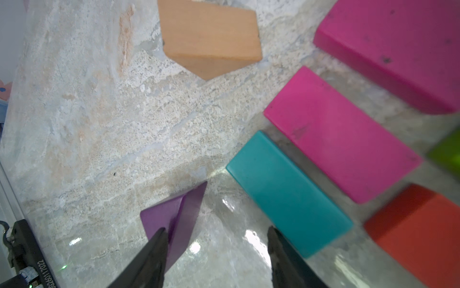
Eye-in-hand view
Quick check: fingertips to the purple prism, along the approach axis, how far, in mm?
5 mm.
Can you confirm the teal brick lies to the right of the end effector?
Yes.
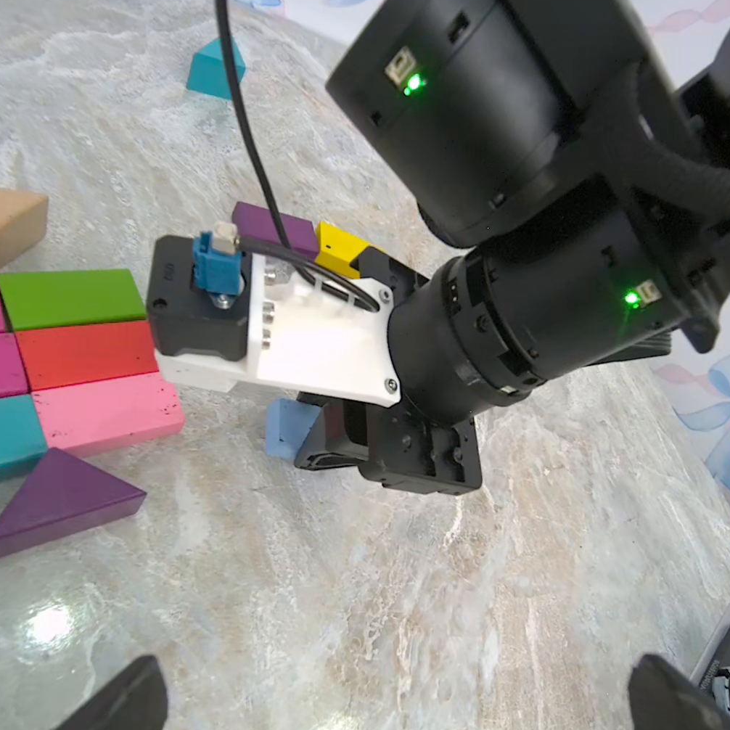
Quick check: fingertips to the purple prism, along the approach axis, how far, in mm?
93 mm.
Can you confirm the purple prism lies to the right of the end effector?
No.
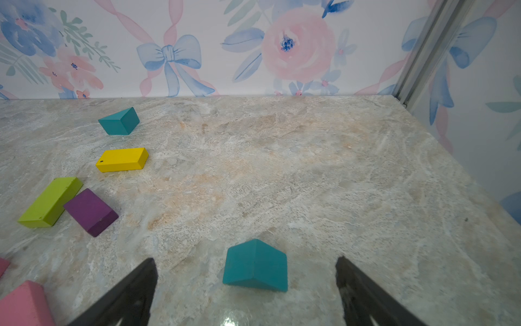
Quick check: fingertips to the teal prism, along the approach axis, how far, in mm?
34 mm.
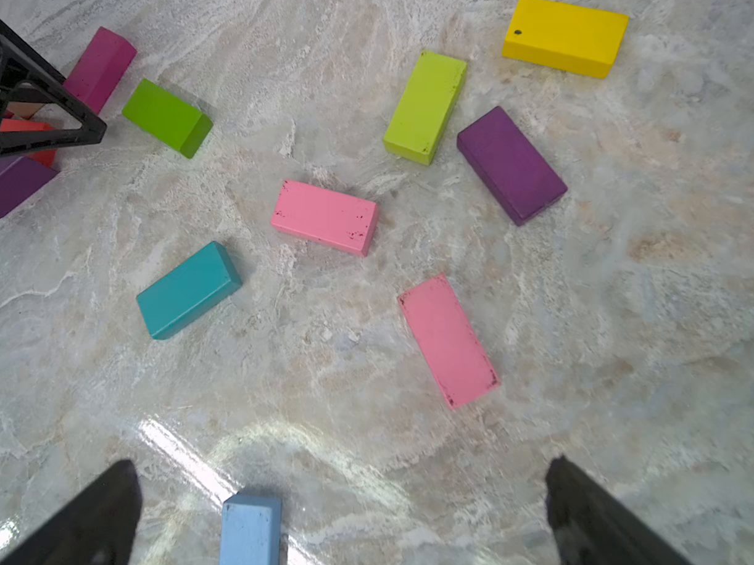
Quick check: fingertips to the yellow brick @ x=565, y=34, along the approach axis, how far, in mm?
203 mm.
